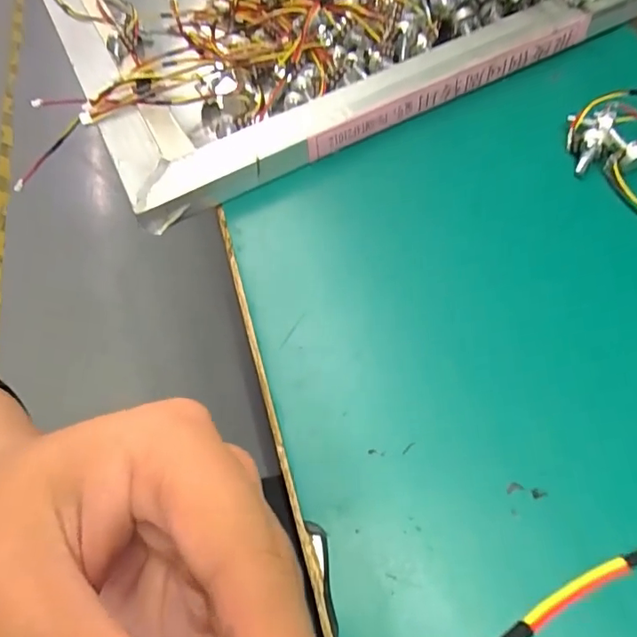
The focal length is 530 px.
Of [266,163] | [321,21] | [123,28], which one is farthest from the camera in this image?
[123,28]

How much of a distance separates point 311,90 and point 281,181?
0.070 m

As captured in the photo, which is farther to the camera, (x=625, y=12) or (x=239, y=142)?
(x=625, y=12)

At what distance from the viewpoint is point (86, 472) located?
12.4 cm

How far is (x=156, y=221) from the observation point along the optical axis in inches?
11.73

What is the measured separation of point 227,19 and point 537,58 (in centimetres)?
22.9

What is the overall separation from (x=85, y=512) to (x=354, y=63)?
322 millimetres

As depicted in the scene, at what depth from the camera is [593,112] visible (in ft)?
1.001

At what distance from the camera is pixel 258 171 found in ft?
1.005

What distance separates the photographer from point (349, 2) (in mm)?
355

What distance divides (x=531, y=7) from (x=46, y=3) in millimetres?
398

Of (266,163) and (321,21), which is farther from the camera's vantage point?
(321,21)

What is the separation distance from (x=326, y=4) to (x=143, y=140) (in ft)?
0.515

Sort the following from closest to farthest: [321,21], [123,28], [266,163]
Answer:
[266,163]
[321,21]
[123,28]

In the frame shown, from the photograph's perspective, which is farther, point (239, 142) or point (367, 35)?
point (367, 35)

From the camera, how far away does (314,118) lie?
31.8cm

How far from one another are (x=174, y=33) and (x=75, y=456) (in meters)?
0.409

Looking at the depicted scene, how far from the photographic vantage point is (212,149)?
311mm

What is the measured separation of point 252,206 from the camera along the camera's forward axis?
0.325 meters

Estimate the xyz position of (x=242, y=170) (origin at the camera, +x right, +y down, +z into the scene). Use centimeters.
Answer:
(-4.5, -8.7, 30.3)

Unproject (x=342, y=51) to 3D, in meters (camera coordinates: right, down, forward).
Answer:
(0.015, -0.182, 0.356)

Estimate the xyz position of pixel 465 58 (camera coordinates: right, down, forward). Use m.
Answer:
(0.091, -0.165, 0.333)

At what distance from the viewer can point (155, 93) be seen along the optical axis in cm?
35.5
